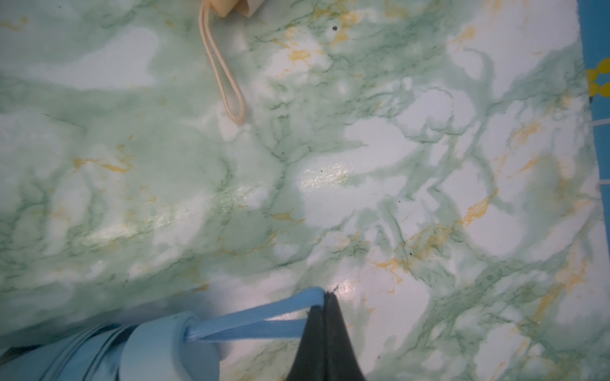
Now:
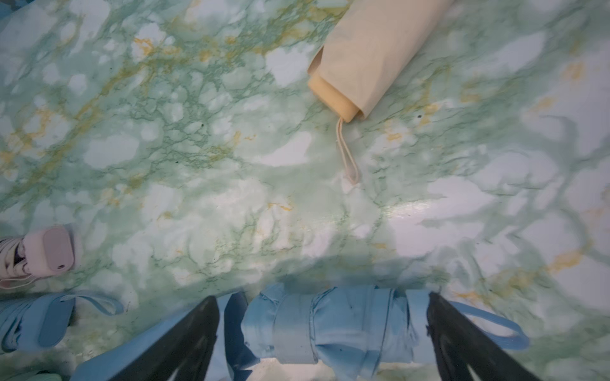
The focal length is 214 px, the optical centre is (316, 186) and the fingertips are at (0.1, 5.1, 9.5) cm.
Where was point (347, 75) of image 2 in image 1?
out of view
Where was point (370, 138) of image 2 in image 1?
[264, 54]
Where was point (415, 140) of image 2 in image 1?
[329, 64]
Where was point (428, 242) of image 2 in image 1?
[345, 205]
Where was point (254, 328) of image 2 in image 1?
out of view
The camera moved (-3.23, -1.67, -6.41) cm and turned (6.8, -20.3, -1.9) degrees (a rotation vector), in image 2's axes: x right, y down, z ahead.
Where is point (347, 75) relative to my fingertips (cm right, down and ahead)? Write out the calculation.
Match in image 1: out of view, so can't triangulate
Depth ≈ 17.5 cm
Right of the camera ≈ 2.5 cm
Down from the camera ≈ -8.5 cm
From the fingertips = (right, down, depth) - fingertips = (2.5, -8.5, 17.5) - (0.1, 5.1, 9.5) = (2.4, -13.6, 8.0) cm
Between the fingers? no
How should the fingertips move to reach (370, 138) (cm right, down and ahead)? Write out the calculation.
Match in image 1: (264, 54)
Lens distortion: small
Corrected for the turn = (264, 54) rotated by (-6.8, 20.3, 1.9) degrees = (345, 89)
Shift in y = 89 - 138 = -49 px
Pixels from centre = 89 - 186 = -97 px
Depth = (focal length × move down - pixels from centre × move ahead) / shift = (214 × (-1.67) - (-97) × (-6.41)) / (-49) = (-357.38 - 621.77) / (-49) = -979.15 / (-49) = 20.0 cm
Right of the camera ≈ 5.0 cm
Down from the camera ≈ -4.2 cm
From the fingertips = (right, down, depth) - fingertips = (5.0, -4.2, 20.0) - (0.1, 5.1, 9.5) = (4.9, -9.3, 10.5) cm
Between the fingers? no
